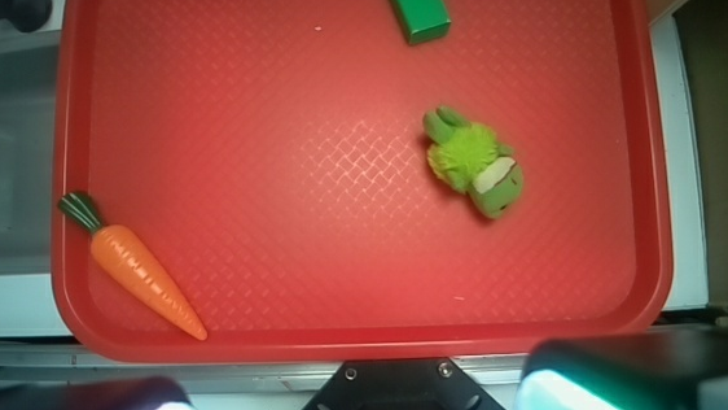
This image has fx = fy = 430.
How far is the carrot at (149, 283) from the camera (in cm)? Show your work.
Physical size ~ 12.4 cm
Edge pixels: (64, 197), (205, 339)
Size in the image = sqrt((205 - 64)**2 + (339 - 197)**2) = 200 px
Distance from the camera = focal length * physical size / size in the image = 430 * 12.4 / 200 = 26.7 cm
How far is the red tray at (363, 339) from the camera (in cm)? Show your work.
Physical size ~ 40.9 cm
Edge pixels: (55, 148), (662, 148)
Size in the image = 662 - 55 = 607 px
Distance from the camera = focal length * physical size / size in the image = 430 * 40.9 / 607 = 29.0 cm
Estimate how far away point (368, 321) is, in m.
0.279
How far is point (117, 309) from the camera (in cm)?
27.6
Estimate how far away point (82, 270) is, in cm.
27.2
